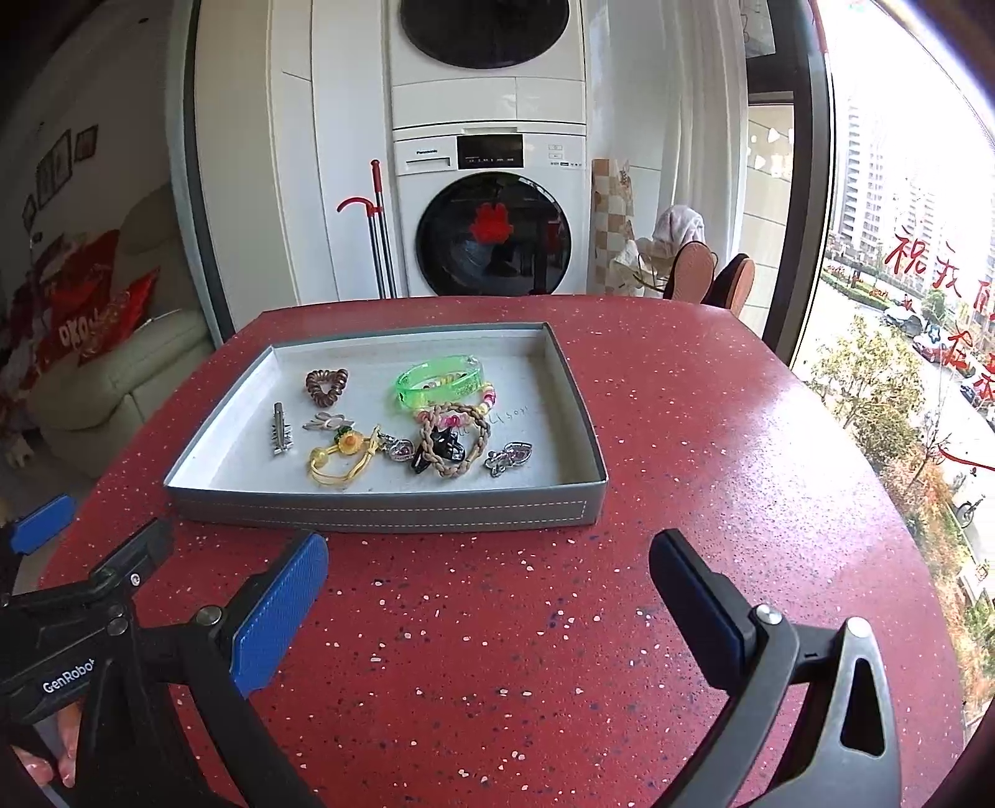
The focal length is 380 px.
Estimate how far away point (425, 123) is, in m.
0.875
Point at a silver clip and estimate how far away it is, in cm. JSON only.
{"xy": [329, 422], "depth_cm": 29.2}
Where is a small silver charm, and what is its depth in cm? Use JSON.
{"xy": [516, 452], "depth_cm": 25.2}
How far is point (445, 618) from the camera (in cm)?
17.2
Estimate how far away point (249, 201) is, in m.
0.752
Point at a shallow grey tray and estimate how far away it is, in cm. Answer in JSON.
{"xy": [229, 478], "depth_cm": 24.8}
